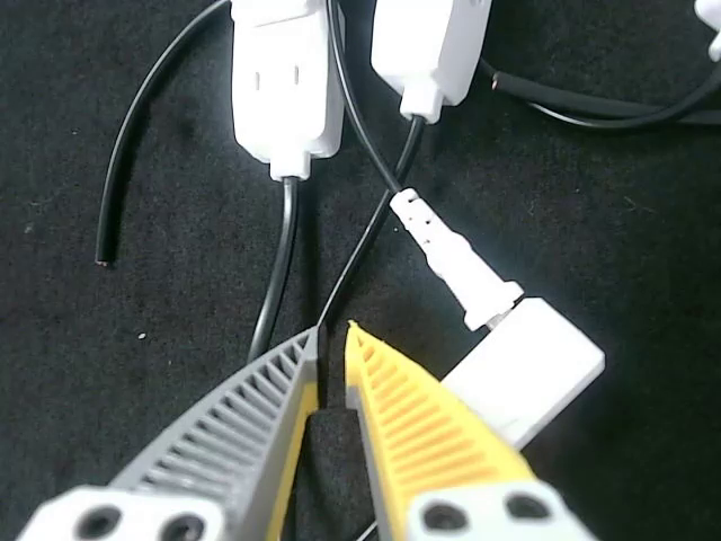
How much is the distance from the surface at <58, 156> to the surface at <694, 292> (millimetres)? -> The distance is about 208 mm.
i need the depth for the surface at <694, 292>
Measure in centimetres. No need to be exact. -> That's 13 cm.
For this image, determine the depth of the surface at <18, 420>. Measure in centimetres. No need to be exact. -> Looks like 17 cm.
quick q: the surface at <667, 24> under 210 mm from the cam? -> Yep.
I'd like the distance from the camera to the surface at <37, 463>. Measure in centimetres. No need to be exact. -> 17 cm.
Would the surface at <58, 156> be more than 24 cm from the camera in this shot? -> Nope.
